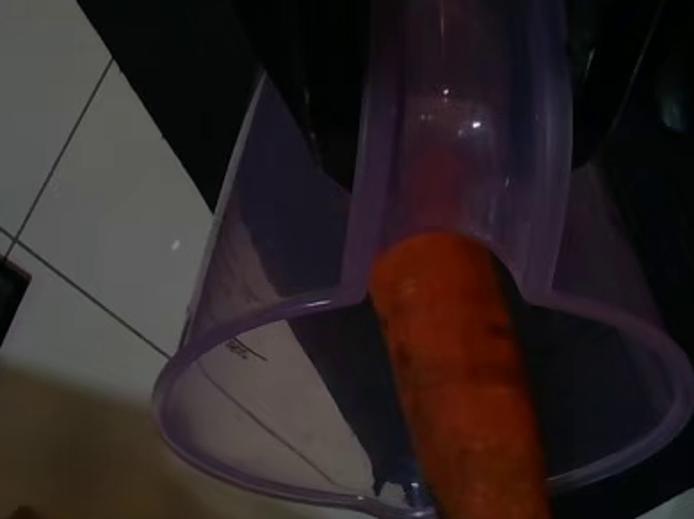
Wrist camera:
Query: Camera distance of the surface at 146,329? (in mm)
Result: 807 millimeters
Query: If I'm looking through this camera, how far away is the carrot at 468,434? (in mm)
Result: 102 millimeters
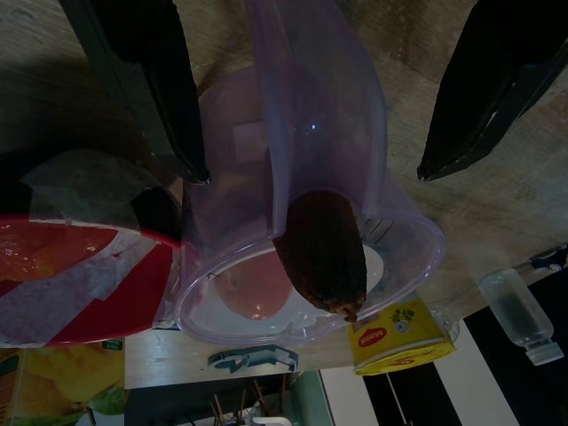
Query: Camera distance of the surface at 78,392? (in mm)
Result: 249 millimeters
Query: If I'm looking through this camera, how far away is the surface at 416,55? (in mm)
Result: 160 millimeters
